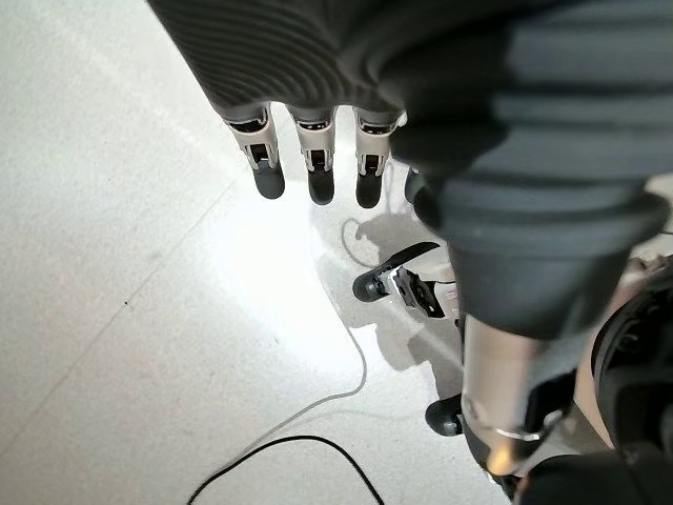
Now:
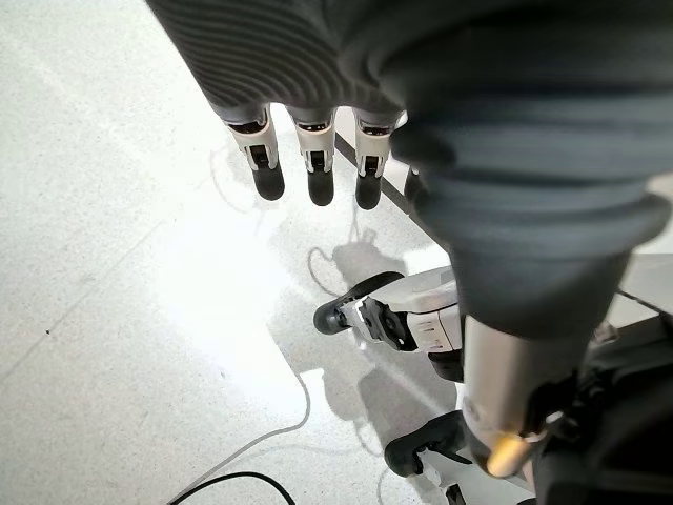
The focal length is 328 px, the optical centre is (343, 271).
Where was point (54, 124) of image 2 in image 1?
[114, 113]
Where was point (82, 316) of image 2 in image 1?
[154, 288]
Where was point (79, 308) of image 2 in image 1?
[150, 282]
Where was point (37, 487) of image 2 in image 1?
[125, 435]
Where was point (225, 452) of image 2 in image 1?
[282, 409]
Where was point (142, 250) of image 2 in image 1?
[200, 229]
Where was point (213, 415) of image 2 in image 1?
[270, 375]
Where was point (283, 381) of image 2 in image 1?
[331, 347]
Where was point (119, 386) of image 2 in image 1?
[189, 350]
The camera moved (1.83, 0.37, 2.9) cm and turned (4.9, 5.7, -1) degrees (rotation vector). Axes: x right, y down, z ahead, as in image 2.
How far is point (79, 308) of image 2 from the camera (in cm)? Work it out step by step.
Same point in image 1: (150, 282)
Lens distortion: small
Without the rotation = (150, 282) rotated by (-4.9, -5.7, 1) degrees = (101, 308)
Parallax in x = 101 - 79 = 22 px
Pixels from centre = 101 - 343 = -242 px
Depth = (focal length · move right - pixels from centre · move ahead) / parallax = (328 · 1.83 - (-242) · 2.9) / 22 = (600.24 - (-701.8)) / 22 = 1302.04 / 22 = 59.2 cm
